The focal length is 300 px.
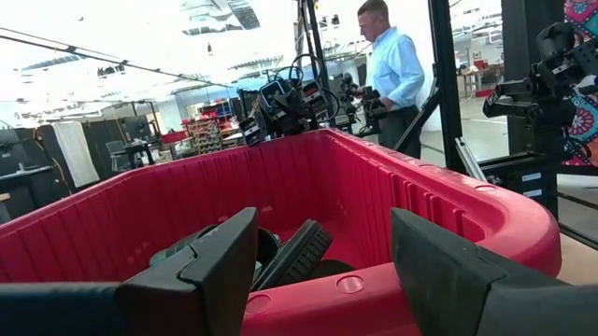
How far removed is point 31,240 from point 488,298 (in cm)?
51.1

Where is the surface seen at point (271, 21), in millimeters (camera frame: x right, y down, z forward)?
(-605, -3044, 6100)

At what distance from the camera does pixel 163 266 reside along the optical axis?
0.066 meters

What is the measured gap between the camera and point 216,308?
0.228ft

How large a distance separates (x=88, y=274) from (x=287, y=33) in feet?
21.103

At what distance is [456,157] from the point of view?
2.516ft

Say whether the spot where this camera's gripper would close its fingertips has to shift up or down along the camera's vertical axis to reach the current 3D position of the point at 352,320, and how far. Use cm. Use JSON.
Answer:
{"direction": "down", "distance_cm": 3.2}

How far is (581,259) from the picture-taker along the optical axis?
386mm

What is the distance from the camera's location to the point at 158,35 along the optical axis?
598.3 cm

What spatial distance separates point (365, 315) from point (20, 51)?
7.279 metres

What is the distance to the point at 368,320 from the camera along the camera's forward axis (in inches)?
4.04

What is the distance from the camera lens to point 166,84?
6335 mm

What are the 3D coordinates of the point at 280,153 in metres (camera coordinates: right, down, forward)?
(-0.040, -0.035, 0.597)

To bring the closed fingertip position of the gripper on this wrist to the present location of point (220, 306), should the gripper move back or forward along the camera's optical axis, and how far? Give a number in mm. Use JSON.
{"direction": "back", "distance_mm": 38}

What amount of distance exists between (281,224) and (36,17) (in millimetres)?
6410

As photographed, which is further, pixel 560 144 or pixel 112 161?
pixel 112 161

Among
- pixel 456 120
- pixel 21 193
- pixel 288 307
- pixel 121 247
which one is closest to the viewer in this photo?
pixel 288 307

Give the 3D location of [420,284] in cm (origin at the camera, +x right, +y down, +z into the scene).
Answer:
(3.2, 3.1, 8.1)

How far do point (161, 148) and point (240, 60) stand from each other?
2.516 metres

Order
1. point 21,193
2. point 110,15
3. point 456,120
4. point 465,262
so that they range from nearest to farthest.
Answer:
point 465,262, point 456,120, point 21,193, point 110,15

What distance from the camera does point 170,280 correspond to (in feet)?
0.197

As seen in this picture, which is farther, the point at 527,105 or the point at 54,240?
the point at 527,105

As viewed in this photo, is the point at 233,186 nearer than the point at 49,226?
No

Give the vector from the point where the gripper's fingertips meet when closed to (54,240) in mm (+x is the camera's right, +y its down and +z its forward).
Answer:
(-355, 78, 309)

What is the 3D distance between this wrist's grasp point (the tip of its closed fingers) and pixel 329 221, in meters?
0.487

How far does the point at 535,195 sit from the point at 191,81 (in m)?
6.578

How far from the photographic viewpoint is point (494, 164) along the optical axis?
82.0 centimetres
